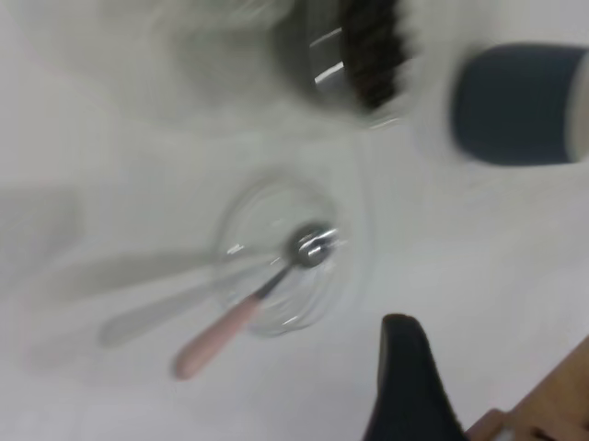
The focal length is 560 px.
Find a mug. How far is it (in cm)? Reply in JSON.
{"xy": [520, 100], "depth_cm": 39.1}
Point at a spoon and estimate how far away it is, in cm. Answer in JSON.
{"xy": [311, 243], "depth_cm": 34.9}
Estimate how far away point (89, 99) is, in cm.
23.4
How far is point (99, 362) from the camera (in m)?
0.259
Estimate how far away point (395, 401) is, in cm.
9.1
